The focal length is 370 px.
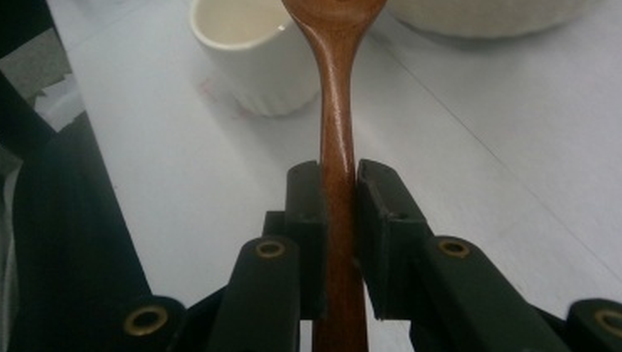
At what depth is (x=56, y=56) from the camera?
1057 millimetres

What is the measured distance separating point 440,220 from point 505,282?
13.1 cm

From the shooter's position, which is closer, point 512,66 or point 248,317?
point 248,317

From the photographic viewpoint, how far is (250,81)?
19.2cm

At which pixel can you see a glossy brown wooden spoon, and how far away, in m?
(334, 71), 0.112 m

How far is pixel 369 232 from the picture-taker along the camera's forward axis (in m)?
0.08

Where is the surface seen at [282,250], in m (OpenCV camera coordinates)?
(-0.006, 0.015, 0.071)

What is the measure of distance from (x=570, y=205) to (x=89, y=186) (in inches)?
14.23

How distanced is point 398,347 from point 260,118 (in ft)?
0.50

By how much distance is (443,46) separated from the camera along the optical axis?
8.94 inches

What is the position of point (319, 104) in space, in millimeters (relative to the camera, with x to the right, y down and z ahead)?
(5, -45, 228)

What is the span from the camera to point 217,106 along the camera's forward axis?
9.70 inches

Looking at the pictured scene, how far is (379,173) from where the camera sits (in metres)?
0.10

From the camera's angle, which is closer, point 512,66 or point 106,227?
point 512,66

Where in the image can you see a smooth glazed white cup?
(248, 41)

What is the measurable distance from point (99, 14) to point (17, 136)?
25.5 cm

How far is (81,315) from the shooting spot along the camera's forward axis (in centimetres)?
27.6

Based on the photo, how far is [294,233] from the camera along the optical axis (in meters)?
0.08

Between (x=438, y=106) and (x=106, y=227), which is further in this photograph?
(x=106, y=227)
